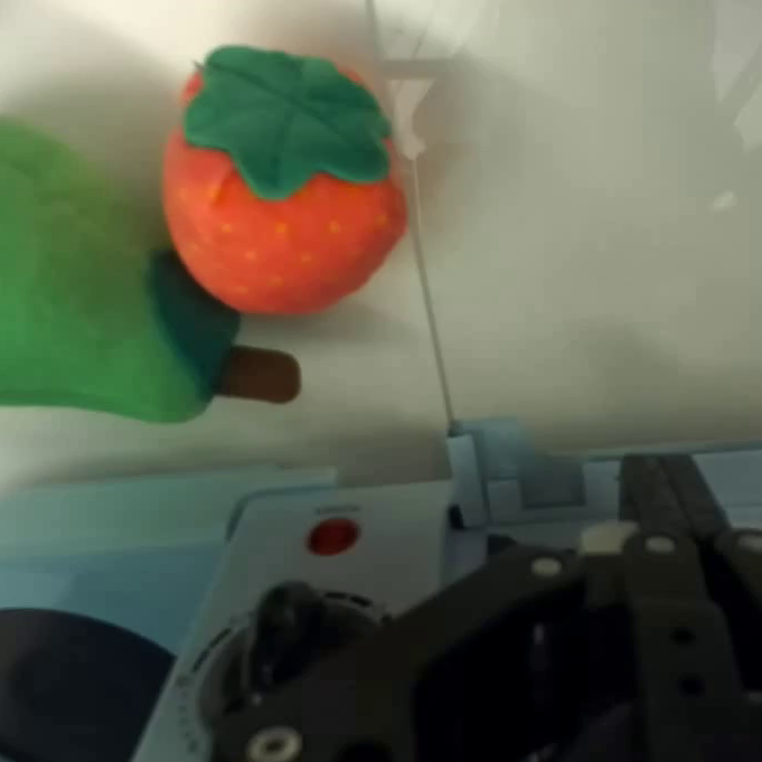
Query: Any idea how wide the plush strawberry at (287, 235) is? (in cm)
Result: My estimate is 4.6 cm.
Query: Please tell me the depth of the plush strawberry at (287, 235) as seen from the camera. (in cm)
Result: 16.0 cm from the camera.
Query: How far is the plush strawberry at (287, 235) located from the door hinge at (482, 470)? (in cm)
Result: About 7.8 cm apart.
